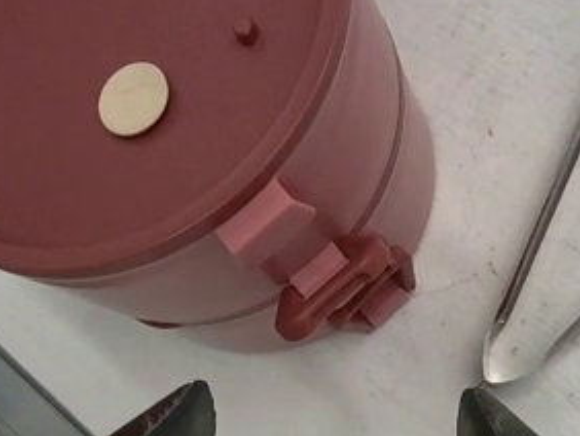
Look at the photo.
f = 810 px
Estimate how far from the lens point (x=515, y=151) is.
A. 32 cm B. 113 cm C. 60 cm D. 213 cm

A

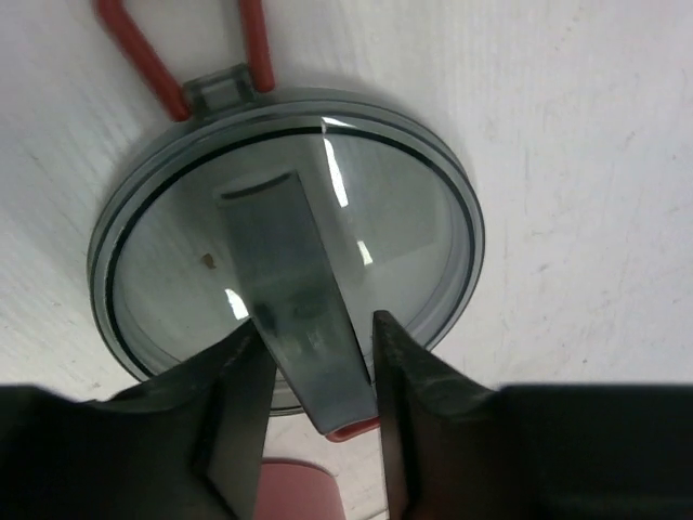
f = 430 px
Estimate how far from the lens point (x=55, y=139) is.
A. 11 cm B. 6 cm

A

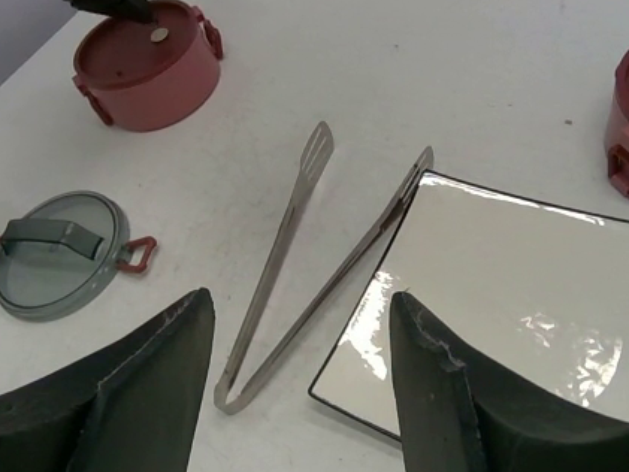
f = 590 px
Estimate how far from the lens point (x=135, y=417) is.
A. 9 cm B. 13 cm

A

